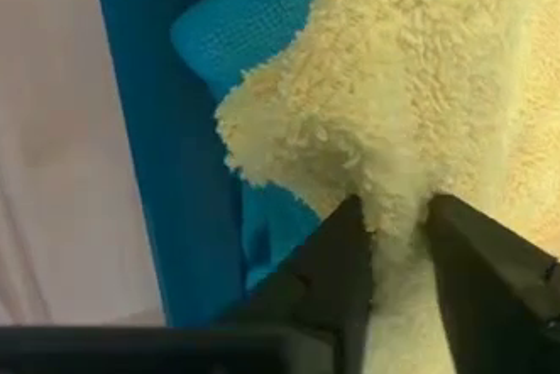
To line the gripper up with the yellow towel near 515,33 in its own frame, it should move 0.021 m right and 0.034 m up.
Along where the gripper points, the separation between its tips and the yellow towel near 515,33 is 0.007 m.
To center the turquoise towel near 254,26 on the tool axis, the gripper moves 0.035 m left and 0.027 m up.
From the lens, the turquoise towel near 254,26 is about 0.145 m away.
